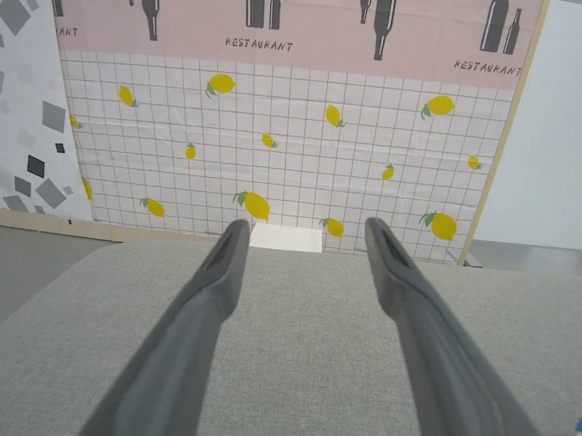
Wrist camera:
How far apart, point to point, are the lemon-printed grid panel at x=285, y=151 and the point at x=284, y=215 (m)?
Roughly 0.211 m
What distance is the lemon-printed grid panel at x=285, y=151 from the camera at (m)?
Roughly 0.869 m
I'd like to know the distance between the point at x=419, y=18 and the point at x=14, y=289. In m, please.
Roughly 1.328 m
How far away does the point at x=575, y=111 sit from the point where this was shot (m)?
Roughly 0.895 m
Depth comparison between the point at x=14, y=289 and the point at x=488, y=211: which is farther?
The point at x=488, y=211
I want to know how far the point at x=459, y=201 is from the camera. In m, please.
Roughly 0.881 m
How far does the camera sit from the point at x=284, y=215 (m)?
Roughly 0.962 m
